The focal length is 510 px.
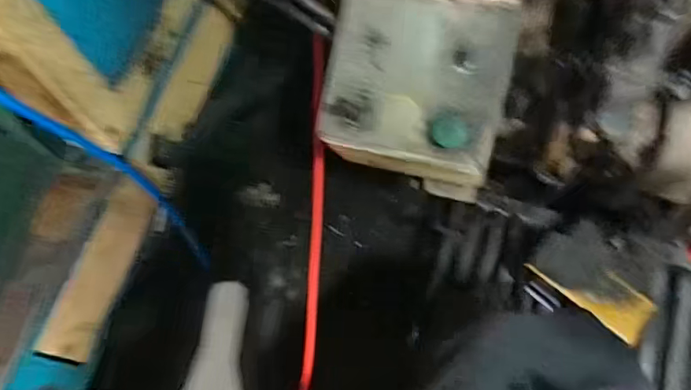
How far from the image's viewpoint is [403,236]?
140.2 cm

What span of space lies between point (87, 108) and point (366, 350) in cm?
96.3

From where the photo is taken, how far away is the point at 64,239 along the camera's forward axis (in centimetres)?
71.7

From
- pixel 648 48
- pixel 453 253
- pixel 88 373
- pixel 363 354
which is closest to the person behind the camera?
pixel 648 48

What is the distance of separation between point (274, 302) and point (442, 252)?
0.514m

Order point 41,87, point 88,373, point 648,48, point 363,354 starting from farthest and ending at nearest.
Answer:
point 363,354 → point 88,373 → point 41,87 → point 648,48

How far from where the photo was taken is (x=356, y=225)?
1421mm

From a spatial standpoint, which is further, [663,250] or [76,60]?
[663,250]

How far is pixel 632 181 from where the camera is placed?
3.262ft

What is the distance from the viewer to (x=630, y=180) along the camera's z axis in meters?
0.992

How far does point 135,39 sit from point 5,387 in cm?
49.4

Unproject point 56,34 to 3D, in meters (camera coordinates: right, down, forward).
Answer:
(-0.352, -0.196, 0.655)

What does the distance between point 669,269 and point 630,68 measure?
2.137 feet

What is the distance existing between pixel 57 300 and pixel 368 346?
875 millimetres

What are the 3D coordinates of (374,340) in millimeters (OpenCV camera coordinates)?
(81, 401, 1408)

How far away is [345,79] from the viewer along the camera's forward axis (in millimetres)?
688

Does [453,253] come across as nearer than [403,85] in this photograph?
No

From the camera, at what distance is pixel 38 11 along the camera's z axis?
626 mm

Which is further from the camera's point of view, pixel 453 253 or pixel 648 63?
pixel 453 253

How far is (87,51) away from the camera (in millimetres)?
708

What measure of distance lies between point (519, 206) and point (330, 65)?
715 mm

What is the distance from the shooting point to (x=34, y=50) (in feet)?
2.070

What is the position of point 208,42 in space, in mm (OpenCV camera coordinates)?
(-252, -283, 970)
